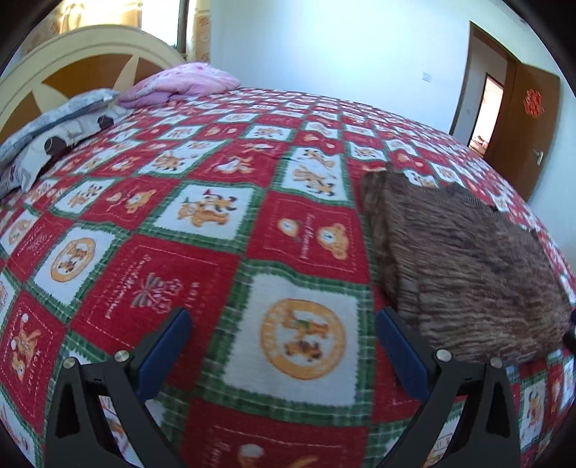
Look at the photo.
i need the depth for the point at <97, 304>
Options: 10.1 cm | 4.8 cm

10.1 cm

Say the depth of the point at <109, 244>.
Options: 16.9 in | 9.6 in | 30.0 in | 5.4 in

5.4 in

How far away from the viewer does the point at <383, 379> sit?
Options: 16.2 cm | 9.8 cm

9.8 cm

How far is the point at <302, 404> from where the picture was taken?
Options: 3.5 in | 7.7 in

3.5 in

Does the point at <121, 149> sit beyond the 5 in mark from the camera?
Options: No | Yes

Yes

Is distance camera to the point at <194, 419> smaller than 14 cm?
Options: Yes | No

Yes

